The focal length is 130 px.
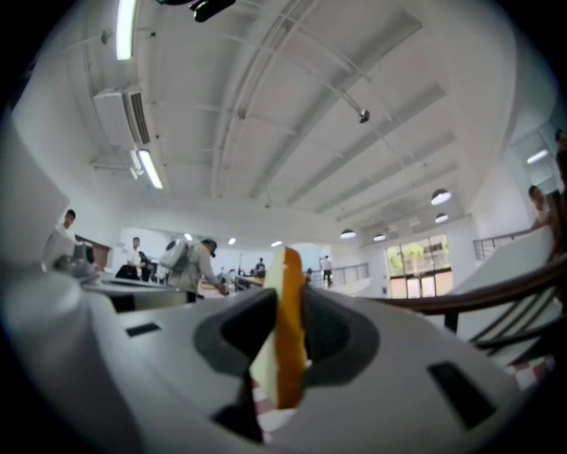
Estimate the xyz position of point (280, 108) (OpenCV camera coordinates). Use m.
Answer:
(-0.112, -2.077, 1.935)

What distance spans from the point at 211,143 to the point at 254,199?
2.458m

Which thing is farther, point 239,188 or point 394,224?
point 394,224

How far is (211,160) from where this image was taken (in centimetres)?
278.2

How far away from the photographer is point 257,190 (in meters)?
4.326

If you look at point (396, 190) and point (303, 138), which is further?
point (396, 190)

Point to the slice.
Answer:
(286, 328)

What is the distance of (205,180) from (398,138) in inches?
204.88

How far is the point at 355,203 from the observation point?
5059 mm

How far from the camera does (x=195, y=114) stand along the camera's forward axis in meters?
1.684

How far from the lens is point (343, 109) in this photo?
1936 millimetres

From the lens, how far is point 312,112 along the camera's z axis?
2.038 metres

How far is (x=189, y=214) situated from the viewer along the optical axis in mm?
3817

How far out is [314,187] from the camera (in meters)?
4.194

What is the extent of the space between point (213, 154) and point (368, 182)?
4573mm

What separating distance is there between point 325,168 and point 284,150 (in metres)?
1.359

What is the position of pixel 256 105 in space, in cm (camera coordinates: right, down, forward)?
(-52.0, -206.8, 181.3)

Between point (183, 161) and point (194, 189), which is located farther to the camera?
point (194, 189)
